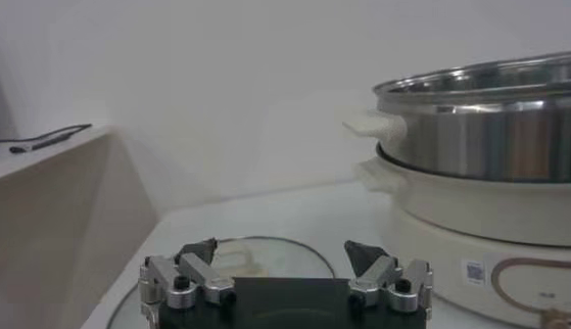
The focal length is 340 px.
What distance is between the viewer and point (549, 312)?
0.971 feet

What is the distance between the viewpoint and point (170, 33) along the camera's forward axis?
65.0cm

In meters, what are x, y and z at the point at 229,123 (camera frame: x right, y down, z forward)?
(-0.118, -0.086, 0.697)

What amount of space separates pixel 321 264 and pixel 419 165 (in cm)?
21.6

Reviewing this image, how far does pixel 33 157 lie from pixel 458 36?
0.76m

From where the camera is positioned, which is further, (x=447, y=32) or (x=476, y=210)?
(x=447, y=32)

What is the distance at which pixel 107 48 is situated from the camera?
2.147ft

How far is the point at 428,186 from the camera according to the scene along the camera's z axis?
12.69 inches

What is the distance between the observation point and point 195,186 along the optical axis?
73.2cm

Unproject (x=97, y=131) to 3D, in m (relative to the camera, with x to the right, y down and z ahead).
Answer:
(-0.366, -0.064, 0.633)

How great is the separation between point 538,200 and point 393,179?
0.396 feet

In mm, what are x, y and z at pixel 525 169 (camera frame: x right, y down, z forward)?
(182, 4, 261)

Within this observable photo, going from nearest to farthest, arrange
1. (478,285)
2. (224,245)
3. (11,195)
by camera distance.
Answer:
(478,285), (224,245), (11,195)

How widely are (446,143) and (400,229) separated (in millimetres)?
134

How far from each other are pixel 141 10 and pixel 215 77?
18.8cm

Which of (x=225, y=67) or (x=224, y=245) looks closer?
(x=224, y=245)

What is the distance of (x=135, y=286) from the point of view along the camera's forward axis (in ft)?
1.58

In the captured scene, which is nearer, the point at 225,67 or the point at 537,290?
the point at 537,290

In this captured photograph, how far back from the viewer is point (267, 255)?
19.97 inches

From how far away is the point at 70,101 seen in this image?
0.68m

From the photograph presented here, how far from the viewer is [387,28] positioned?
655 millimetres

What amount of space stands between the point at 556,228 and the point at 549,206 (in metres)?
0.02

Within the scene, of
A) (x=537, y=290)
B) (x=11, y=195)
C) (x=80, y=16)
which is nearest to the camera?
(x=537, y=290)
